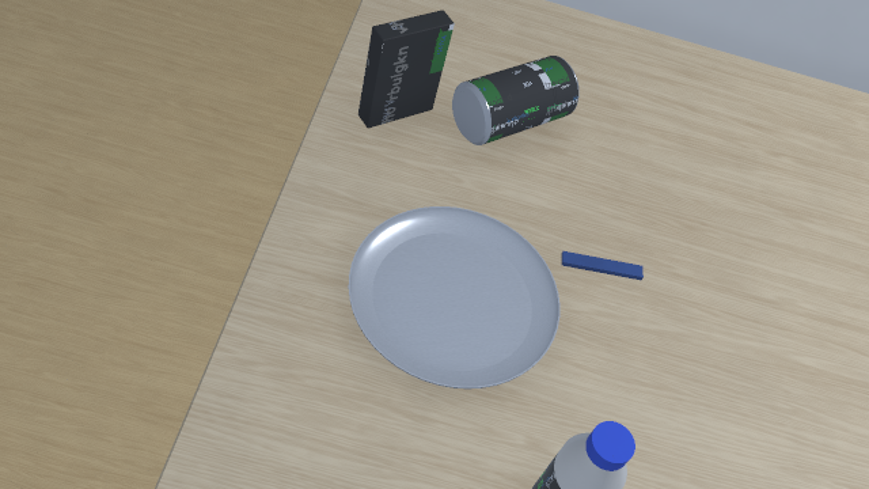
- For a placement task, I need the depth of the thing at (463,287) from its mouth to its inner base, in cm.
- ~1.3cm.
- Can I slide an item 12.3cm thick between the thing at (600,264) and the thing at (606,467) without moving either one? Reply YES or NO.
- YES.
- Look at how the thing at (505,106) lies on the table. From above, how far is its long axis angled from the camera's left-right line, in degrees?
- ~32°.
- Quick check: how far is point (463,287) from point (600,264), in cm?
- ~14.1cm.
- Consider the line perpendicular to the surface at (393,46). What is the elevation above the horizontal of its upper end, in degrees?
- ~0°.
